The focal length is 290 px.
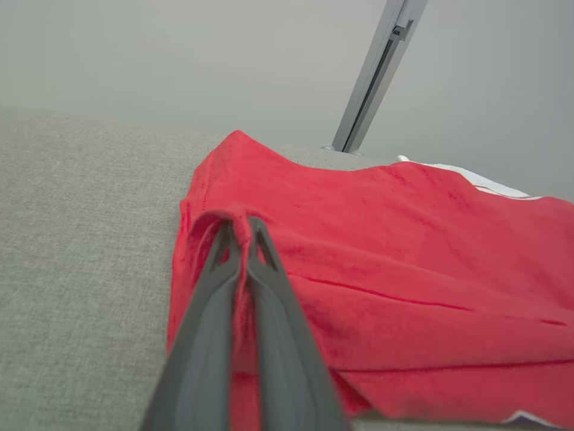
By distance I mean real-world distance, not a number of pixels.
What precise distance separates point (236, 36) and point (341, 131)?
0.957ft

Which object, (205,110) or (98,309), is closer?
(98,309)

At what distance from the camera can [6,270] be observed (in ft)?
0.434

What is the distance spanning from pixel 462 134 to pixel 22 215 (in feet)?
2.550

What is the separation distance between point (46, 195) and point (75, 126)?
0.126 metres

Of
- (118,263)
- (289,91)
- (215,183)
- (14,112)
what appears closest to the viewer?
(118,263)

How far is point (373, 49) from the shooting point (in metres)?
0.560

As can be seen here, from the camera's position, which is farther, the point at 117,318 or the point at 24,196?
the point at 24,196

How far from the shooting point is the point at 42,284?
13.3 centimetres

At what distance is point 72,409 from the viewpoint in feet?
0.335

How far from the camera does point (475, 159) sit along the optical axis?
723 millimetres

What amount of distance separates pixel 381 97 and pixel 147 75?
1.561ft

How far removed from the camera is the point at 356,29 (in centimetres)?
53.0

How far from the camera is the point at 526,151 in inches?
28.02

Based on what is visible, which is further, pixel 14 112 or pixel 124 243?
pixel 14 112

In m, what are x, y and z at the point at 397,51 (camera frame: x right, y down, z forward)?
(0.208, -0.310, 0.566)

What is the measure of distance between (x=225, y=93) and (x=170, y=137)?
33.7 cm

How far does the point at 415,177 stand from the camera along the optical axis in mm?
292

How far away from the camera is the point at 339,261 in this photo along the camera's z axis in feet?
0.551

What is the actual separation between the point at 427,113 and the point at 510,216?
0.445 m

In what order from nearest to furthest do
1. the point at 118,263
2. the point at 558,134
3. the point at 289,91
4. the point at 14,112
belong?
the point at 118,263 → the point at 14,112 → the point at 289,91 → the point at 558,134

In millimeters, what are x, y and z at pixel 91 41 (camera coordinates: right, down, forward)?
(-365, -329, 494)

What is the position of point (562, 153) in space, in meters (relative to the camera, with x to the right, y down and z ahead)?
(0.629, -0.142, 0.715)
